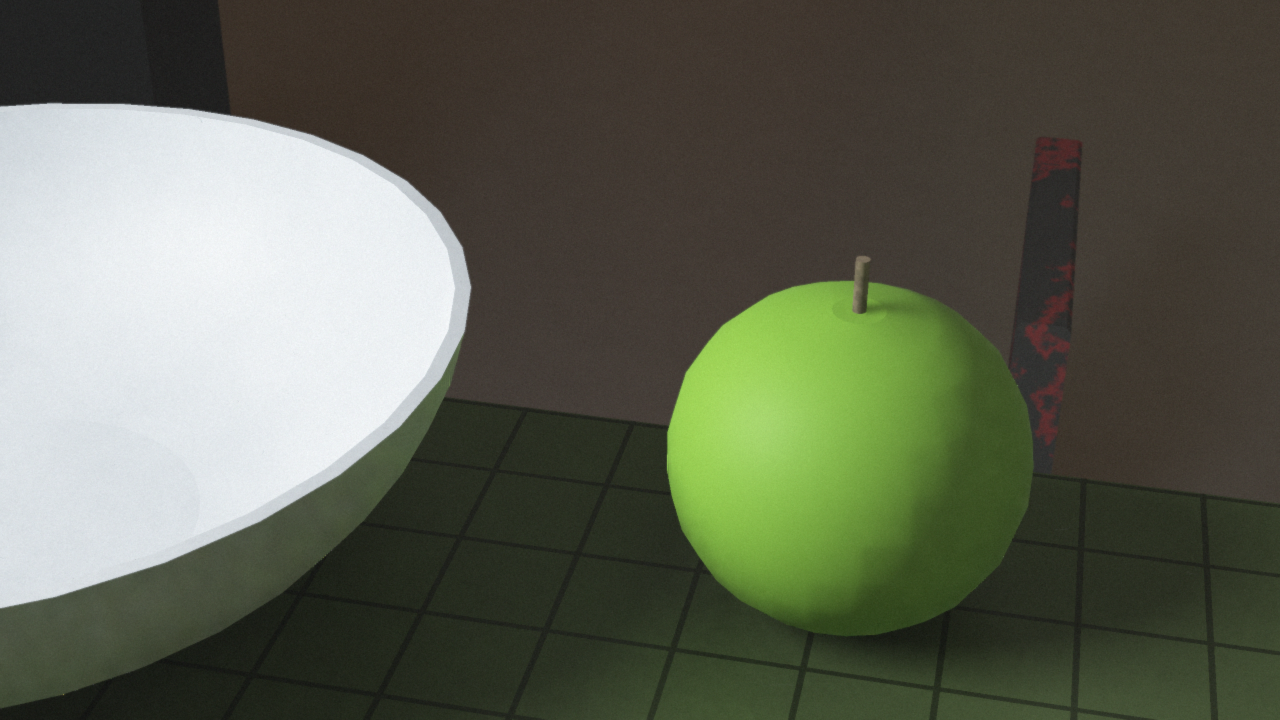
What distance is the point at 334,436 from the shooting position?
0.381 metres

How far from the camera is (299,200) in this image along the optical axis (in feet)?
1.359

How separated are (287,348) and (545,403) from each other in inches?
59.28

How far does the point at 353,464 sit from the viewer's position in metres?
0.305

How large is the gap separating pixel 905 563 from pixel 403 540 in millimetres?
108

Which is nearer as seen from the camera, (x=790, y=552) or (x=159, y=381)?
(x=790, y=552)

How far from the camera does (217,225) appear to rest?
42.3cm

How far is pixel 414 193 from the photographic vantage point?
389 millimetres

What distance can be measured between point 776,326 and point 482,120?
7.260ft

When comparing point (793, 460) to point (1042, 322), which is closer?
point (793, 460)

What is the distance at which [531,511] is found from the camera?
0.384 m

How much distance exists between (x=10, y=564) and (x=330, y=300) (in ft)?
0.284

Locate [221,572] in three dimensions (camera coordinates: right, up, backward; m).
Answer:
(-0.065, -0.033, -0.293)

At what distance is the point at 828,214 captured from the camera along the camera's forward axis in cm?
227.8

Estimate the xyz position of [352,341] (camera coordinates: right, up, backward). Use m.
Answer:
(-0.060, 0.004, -0.395)

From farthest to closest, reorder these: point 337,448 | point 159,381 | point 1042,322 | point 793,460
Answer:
point 1042,322
point 159,381
point 337,448
point 793,460

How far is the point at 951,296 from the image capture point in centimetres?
210.6

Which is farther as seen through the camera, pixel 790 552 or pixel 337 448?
pixel 337 448

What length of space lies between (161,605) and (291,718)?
5.1cm

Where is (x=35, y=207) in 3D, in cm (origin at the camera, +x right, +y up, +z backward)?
(-13.7, 3.4, -42.8)

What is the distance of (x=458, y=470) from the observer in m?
0.396

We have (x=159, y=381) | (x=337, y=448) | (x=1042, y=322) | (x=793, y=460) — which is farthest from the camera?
(x=1042, y=322)

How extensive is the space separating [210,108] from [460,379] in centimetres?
45.8
